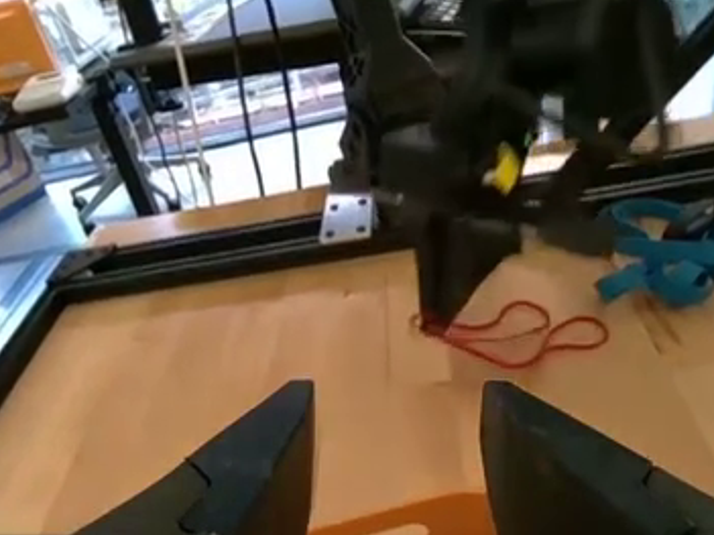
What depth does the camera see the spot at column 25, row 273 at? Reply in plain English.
Estimated at 9.0 ft.
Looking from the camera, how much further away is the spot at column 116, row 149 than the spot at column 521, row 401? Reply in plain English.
6.9 ft behind.
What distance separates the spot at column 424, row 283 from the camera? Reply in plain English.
Around 1.4 ft.
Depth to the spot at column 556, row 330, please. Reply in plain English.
1.6 ft from the camera.
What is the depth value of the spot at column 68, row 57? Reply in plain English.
I'd estimate 6.5 ft.
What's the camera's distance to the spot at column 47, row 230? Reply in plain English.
10.0 ft or so.
